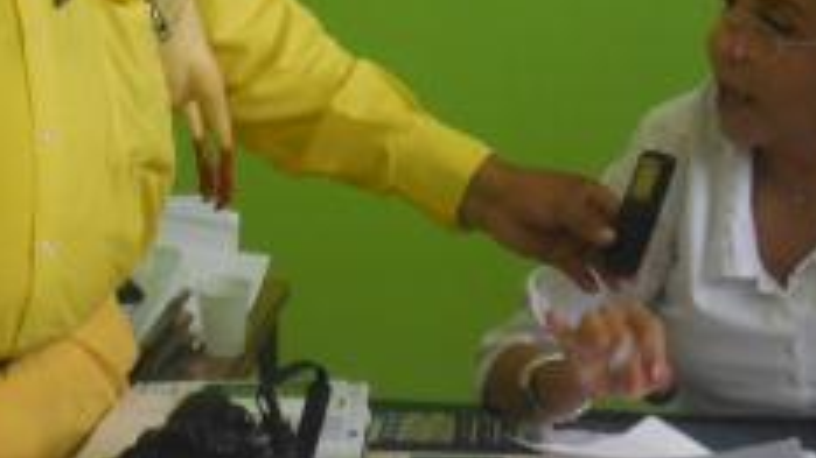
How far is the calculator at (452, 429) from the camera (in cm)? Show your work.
Edges: (368, 425), (517, 433)
Physical size ~ 13.4 cm
Size in pixels = sqrt((517 - 368)**2 + (433 - 425)**2) = 149 px
Focal length ~ 1620 px
Depth = focal length * physical size / size in pixels = 1620 * 13.4 / 149 = 145.7 cm
